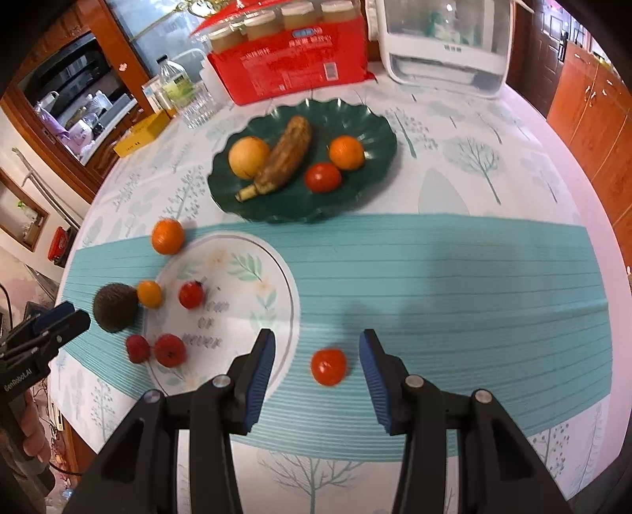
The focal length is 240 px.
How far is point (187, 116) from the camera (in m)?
0.40
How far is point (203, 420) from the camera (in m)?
0.06
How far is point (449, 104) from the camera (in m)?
0.30
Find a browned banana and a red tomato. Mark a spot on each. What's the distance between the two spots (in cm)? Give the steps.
Browned banana: pixel (286, 155), depth ≈ 24.2 cm
Red tomato: pixel (323, 177), depth ≈ 23.3 cm
Difference across the image ≈ 5.1 cm
Depth difference = 24.2 − 23.3 = 0.9 cm
Distance = √(difference across the image² + depth difference²) = √(5.1² + 0.9²) = 5.2 cm
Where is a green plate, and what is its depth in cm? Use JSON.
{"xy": [332, 118], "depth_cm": 30.1}
